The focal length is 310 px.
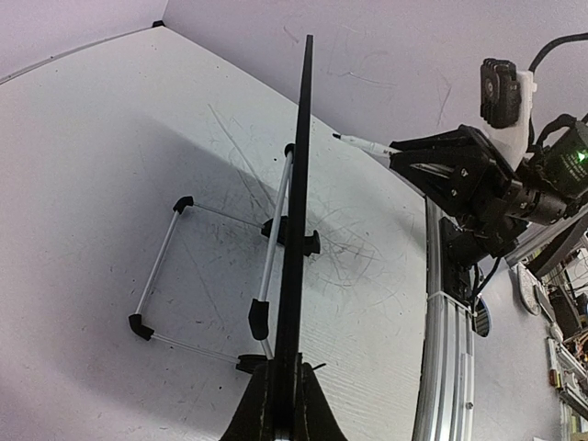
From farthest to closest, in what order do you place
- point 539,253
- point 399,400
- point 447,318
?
point 539,253, point 447,318, point 399,400

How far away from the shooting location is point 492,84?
0.192 meters

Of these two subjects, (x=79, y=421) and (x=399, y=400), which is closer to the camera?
(x=79, y=421)

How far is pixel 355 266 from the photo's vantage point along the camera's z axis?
0.405 metres

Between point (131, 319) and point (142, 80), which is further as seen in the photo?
point (142, 80)

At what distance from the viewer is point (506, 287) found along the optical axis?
0.602 meters

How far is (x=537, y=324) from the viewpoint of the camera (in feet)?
1.942

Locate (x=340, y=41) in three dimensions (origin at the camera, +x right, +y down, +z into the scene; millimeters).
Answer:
(104, -332, 533)

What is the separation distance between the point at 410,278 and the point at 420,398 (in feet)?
0.599

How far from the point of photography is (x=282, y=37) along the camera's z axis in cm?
55.9

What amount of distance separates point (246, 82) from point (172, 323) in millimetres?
476

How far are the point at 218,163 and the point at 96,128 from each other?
6.66 inches

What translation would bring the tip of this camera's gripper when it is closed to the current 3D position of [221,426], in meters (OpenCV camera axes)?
(-0.054, 0.125, 0.123)

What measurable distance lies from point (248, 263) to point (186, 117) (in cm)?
23.9

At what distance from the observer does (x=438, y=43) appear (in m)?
0.472

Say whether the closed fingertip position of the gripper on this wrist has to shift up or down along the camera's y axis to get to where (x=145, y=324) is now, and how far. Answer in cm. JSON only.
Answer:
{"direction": "down", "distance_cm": 4.3}

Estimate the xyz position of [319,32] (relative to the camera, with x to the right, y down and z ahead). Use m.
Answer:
(0.064, -0.352, 0.533)

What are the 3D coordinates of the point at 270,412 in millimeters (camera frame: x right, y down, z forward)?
(-4, 51, 70)

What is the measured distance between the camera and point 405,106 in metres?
0.565

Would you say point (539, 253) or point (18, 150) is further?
point (539, 253)

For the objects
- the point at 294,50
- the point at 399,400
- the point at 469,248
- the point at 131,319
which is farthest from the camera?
the point at 294,50

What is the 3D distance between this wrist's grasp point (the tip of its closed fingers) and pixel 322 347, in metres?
0.235

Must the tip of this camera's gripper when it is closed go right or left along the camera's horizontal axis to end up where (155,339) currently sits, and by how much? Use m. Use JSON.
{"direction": "left", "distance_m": 0.112}

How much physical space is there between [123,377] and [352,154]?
522mm

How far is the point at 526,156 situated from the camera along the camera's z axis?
0.230 meters

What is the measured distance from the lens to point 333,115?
0.626 meters

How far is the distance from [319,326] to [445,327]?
21.9cm
